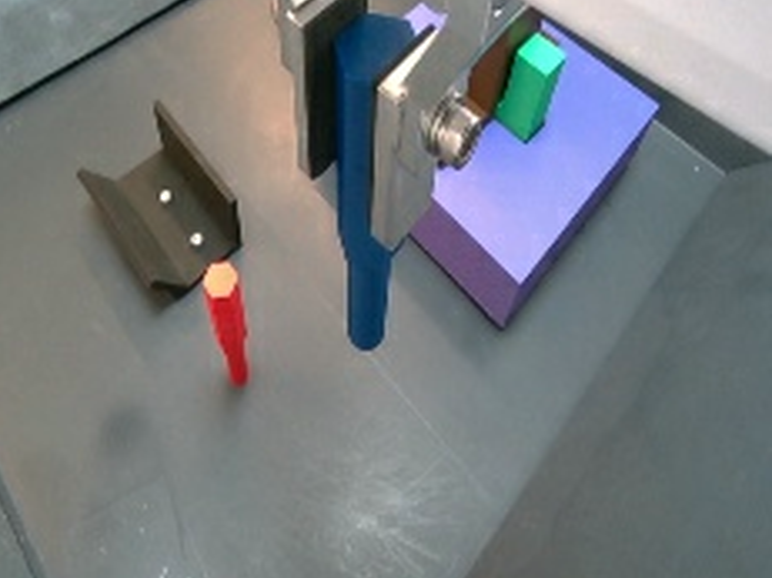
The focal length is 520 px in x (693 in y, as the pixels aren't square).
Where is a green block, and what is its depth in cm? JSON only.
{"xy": [536, 71], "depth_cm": 42.4}
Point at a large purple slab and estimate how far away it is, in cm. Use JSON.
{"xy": [496, 225], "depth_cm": 42.0}
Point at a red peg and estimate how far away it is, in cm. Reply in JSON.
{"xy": [225, 299], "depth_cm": 32.9}
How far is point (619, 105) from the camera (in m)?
0.49
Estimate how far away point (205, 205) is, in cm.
47.7
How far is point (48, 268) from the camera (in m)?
0.45
